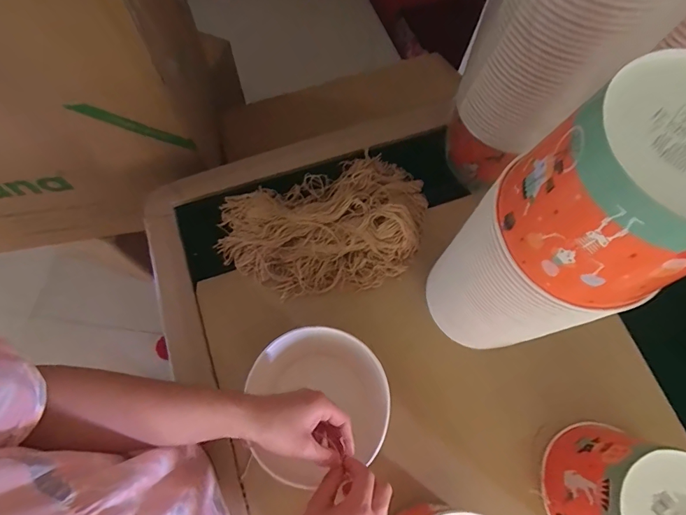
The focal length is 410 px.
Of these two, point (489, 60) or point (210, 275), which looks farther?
point (210, 275)

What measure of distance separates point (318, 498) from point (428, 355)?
30.7cm

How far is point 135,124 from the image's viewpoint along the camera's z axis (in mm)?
648

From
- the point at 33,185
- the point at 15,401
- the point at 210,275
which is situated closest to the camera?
the point at 15,401

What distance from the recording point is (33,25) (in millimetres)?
506

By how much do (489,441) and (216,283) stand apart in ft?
1.550

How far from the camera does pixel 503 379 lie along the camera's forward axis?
626mm

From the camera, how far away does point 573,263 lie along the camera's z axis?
1.023ft

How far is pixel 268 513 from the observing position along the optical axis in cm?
53.3

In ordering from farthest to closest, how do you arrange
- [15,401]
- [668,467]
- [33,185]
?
[33,185]
[668,467]
[15,401]

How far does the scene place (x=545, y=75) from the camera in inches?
17.45

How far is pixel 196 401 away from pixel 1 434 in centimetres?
14.1

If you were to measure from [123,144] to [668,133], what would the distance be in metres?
0.717

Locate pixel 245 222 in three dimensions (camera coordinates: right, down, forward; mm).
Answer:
(-150, -54, 633)

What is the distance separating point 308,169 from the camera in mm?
709

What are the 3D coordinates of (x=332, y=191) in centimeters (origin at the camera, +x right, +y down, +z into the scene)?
(-1.7, -10.4, 65.3)

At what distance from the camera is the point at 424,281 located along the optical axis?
65.0cm

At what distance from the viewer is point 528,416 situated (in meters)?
0.599

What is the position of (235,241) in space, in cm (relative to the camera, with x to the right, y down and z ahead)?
(-16.9, -2.6, 64.4)

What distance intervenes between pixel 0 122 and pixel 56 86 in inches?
5.42

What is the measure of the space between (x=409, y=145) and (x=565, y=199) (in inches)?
17.68

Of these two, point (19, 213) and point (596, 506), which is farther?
point (19, 213)

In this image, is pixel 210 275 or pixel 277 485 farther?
pixel 210 275
